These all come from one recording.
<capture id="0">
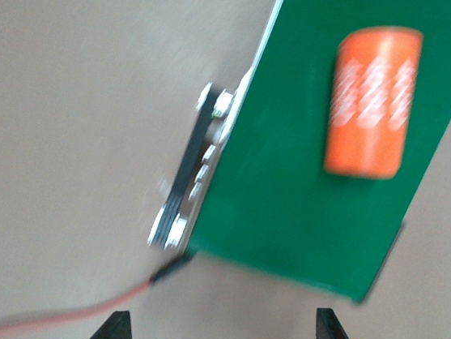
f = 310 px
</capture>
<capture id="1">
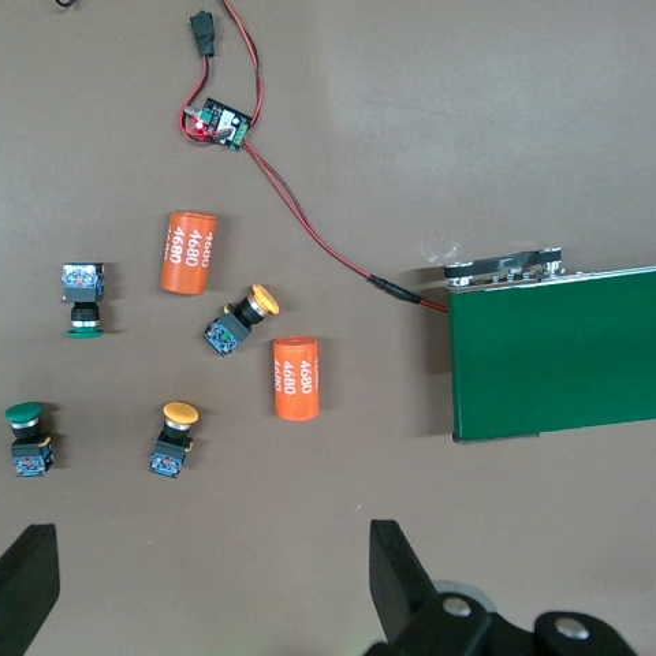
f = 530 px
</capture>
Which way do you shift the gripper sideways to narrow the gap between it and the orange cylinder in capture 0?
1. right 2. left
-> 1. right
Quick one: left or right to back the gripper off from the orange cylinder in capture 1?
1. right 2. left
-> 1. right
